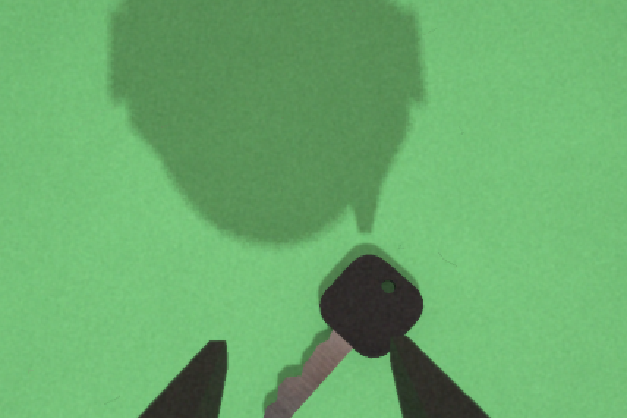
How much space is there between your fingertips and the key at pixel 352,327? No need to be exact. It's 1 inch.
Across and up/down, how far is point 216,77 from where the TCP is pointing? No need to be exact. 1 inch left and 2 inches up to line up with point 216,77.
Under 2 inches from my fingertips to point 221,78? No
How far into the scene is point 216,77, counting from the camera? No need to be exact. It's 6 inches away.
